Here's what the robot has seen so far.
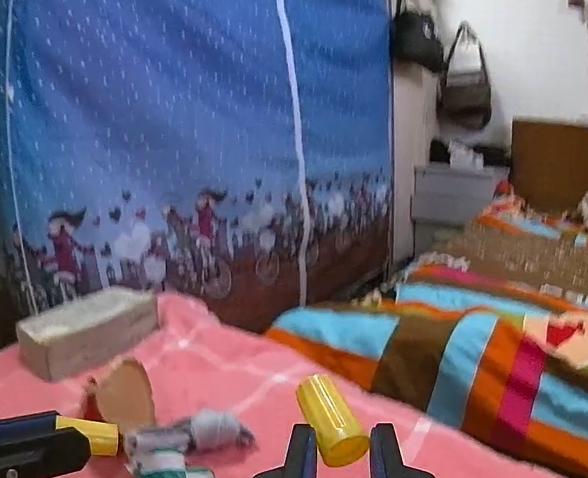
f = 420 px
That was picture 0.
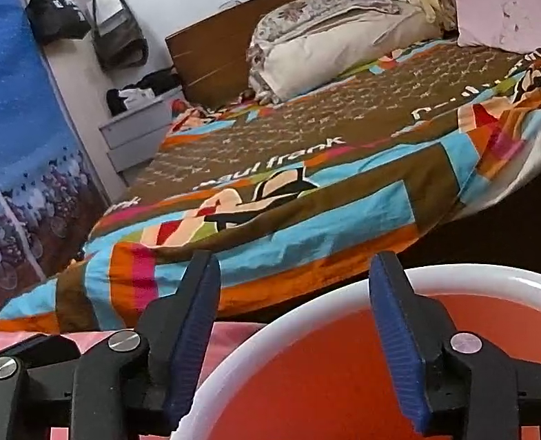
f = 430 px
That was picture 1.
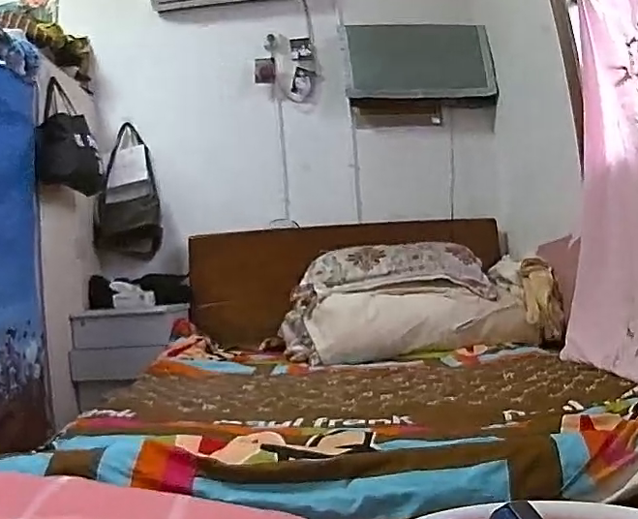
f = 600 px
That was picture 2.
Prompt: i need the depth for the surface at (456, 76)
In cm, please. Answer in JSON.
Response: {"result_cm": 273.9}

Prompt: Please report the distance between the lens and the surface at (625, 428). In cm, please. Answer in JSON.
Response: {"result_cm": 71.5}

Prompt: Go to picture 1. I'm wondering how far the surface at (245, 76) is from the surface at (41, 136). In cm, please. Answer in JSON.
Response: {"result_cm": 121.4}

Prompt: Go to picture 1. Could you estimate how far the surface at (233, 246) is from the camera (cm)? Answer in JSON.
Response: {"result_cm": 63.0}

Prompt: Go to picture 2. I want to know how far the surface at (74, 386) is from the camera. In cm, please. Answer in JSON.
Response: {"result_cm": 221.0}

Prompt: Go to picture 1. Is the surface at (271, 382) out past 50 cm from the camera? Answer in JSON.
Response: {"result": false}

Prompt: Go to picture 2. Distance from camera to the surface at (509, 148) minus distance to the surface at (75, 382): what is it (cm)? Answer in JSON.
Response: {"result_cm": 45.3}

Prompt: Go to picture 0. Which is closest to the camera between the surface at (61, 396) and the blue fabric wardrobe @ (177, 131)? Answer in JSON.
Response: {"result": "surface at (61, 396)"}

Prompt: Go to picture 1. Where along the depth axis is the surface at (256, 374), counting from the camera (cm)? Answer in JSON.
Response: {"result_cm": 29.9}

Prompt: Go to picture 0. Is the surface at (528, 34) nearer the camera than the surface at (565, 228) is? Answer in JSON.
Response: {"result": false}

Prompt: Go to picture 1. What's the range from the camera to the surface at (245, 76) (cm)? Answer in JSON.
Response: {"result_cm": 231.1}

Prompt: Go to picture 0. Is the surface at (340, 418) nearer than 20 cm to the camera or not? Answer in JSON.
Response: {"result": true}

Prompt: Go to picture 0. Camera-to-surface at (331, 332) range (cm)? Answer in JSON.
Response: {"result_cm": 54.3}

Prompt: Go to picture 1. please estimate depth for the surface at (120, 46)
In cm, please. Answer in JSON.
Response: {"result_cm": 232.1}

